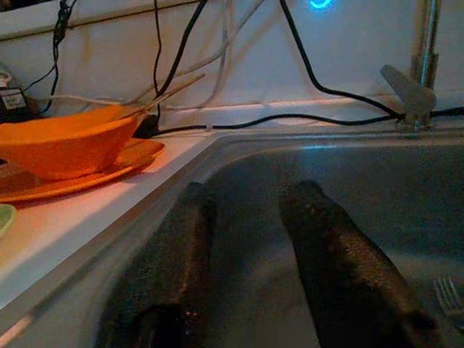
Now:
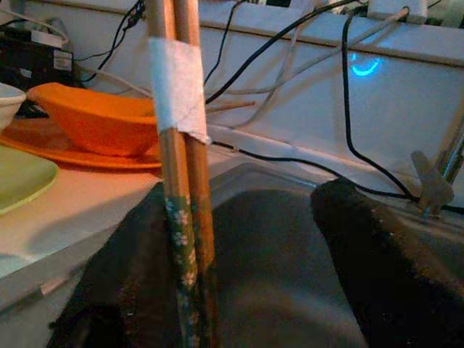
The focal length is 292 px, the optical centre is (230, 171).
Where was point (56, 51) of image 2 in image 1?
[2, 92]
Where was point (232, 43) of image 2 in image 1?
[167, 22]
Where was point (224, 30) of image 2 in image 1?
[154, 10]
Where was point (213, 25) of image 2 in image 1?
[142, 9]
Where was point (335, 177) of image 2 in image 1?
[315, 121]
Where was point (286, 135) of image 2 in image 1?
[254, 96]
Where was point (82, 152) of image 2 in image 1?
[49, 183]
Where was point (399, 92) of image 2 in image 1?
[352, 10]
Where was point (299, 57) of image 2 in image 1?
[239, 9]
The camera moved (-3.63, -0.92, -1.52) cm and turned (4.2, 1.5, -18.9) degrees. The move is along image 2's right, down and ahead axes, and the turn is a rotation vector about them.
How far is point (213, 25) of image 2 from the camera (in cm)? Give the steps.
Same point in image 1: (142, 9)
Lens distortion: small
Without the rotation = (142, 9) rotated by (-4.2, -1.5, 18.9) degrees = (189, 15)
Shift in x = 189 - 213 = -24 px
Pixels from centre = 189 - 230 = -41 px
Depth = (focal length × move right - pixels from centre × move ahead) / shift = (292 × (-3.63) - (-41) × (-1.52)) / (-24) = (-1059.96 - 62.32) / (-24) = -1122.28 / (-24) = 46.8 cm
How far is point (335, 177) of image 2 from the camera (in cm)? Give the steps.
Same point in image 1: (315, 121)
Lens distortion: small
Without the rotation = (315, 121) rotated by (-4.2, -1.5, 18.9) degrees = (314, 171)
Shift in x = 314 - 335 = -21 px
Pixels from centre = 314 - 230 = 84 px
Depth = (focal length × move right - pixels from centre × move ahead) / shift = (292 × (-3.63) - 84 × (-1.52)) / (-21) = (-1059.96 - (-127.68)) / (-21) = -932.28 / (-21) = 44.4 cm
